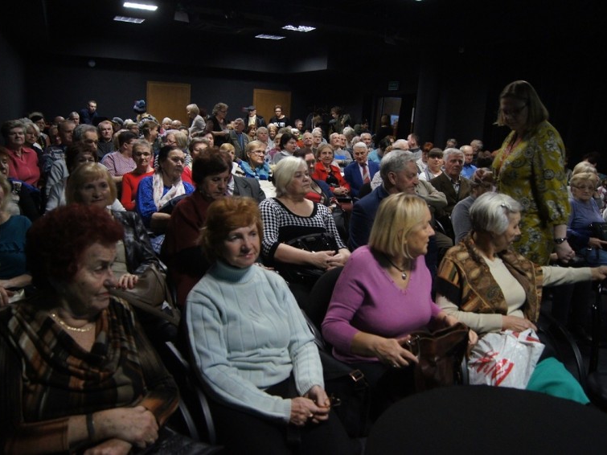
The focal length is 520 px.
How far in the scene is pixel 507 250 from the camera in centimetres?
256

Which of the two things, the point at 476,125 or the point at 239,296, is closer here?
the point at 239,296

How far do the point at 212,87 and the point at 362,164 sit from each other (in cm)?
1171

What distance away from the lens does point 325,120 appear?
45.9ft

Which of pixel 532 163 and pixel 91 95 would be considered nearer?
pixel 532 163

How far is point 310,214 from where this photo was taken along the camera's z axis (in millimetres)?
3103

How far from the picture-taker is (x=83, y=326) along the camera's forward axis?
1.55m

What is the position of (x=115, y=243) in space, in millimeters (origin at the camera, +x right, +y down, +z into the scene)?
(-575, 48, 1576)

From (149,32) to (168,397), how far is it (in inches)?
599

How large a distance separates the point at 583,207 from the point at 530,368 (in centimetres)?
287

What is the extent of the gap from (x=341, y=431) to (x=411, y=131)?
12.6 m

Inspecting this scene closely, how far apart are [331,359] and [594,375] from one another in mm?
1163

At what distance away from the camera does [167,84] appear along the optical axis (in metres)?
16.0

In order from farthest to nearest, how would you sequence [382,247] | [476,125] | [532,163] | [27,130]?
[476,125], [27,130], [532,163], [382,247]

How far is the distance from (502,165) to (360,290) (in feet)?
4.73

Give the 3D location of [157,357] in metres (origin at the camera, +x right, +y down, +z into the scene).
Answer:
(-0.47, 0.42, 1.68)

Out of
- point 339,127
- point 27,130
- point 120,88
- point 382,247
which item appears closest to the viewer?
point 382,247

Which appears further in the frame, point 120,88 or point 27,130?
point 120,88

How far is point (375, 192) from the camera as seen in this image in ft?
10.9

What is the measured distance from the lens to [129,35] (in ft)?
48.3

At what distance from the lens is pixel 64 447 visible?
4.50ft

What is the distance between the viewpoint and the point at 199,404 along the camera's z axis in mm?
1698

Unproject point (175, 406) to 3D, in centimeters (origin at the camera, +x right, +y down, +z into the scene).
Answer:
(-40, 56, 161)
